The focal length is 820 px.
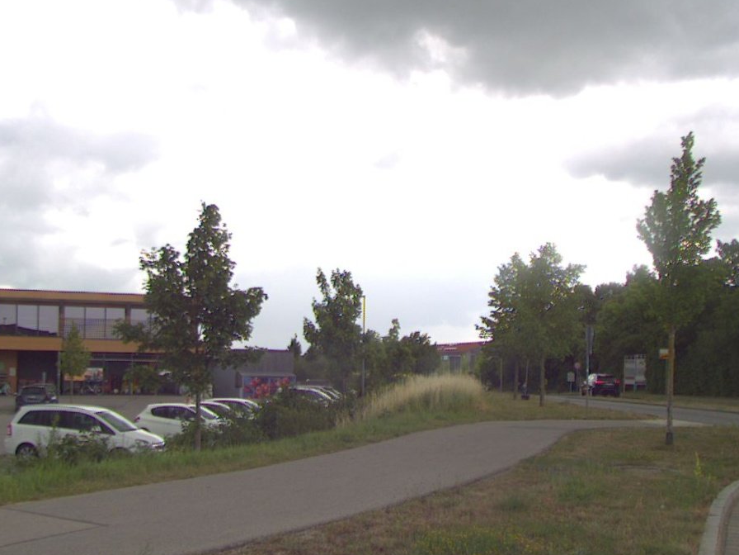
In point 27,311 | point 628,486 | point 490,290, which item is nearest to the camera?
point 628,486

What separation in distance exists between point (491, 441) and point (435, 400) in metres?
10.3

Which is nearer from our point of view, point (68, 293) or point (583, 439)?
point (583, 439)

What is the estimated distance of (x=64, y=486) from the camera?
28.9ft

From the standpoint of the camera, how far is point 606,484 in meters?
9.04

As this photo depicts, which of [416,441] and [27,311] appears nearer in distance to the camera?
[416,441]

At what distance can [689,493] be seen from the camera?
848 cm

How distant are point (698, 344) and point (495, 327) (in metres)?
27.0

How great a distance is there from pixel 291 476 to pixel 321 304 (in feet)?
81.5

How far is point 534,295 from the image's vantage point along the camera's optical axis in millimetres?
31289

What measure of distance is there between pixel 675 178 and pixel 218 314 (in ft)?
30.5

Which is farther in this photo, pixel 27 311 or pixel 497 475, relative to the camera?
pixel 27 311

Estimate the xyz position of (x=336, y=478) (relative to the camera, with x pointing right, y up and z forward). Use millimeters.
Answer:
(-404, -2331, 9720)

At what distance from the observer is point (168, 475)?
33.0 feet

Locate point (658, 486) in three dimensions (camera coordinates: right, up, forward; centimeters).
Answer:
(322, -225, 918)

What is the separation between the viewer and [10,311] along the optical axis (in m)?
75.9

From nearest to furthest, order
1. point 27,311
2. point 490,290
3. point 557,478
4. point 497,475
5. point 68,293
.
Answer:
point 557,478, point 497,475, point 490,290, point 68,293, point 27,311

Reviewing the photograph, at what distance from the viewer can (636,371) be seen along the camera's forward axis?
244 feet

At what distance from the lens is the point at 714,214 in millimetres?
14467

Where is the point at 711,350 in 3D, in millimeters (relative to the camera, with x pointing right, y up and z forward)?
(22129, -4627, 54211)

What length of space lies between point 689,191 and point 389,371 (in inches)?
1392

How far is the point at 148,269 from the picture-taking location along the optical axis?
19338mm

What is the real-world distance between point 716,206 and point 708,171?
71cm
